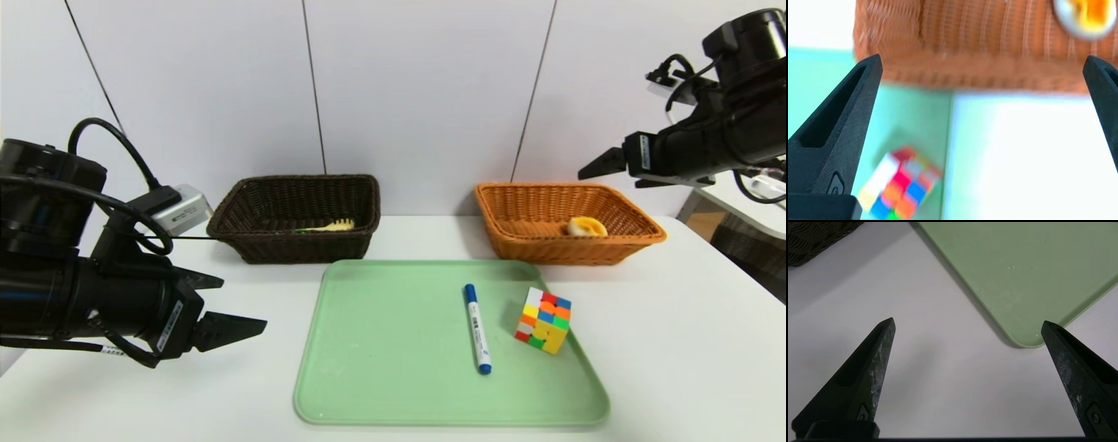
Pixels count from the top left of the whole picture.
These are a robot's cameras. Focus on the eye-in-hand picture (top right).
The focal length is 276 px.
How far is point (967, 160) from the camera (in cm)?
31.6
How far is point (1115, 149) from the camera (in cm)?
9.2
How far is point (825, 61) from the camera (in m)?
0.358
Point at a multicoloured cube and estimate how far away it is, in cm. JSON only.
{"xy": [898, 185], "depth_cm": 26.7}
